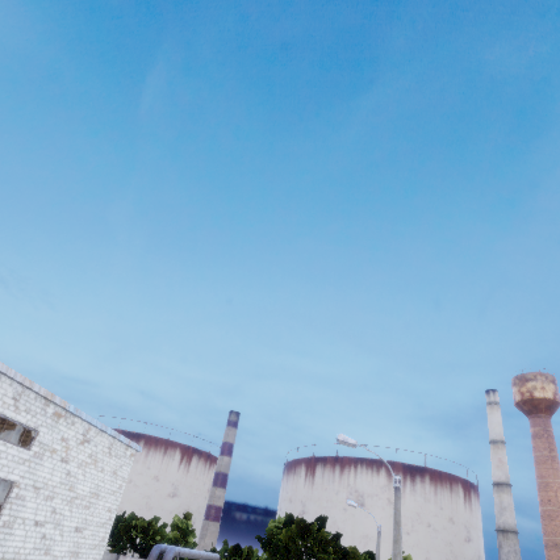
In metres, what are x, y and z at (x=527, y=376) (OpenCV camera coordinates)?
(46.10, 18.52, 76.78)

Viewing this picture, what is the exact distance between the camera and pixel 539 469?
69.1 metres

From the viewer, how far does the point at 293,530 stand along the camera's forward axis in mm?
40855

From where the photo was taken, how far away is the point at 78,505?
80.1 feet

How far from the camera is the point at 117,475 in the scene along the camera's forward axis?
28.3 m

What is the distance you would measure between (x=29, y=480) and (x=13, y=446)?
2.37 meters

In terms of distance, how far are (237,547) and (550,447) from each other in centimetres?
5811

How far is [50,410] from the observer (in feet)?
73.2

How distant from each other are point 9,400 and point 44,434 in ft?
10.6

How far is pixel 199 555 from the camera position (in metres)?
31.3

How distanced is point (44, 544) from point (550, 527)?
73938mm

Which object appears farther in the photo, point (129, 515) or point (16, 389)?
point (129, 515)

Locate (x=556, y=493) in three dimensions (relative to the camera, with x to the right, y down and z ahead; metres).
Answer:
(45.10, 35.22, 65.73)

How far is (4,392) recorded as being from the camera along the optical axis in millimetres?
19505

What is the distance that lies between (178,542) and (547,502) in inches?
2341

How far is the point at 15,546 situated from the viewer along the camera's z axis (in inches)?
784

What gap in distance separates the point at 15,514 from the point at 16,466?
2429mm

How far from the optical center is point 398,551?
45.4 feet

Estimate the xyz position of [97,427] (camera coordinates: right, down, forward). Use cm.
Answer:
(-1149, 953, 2594)
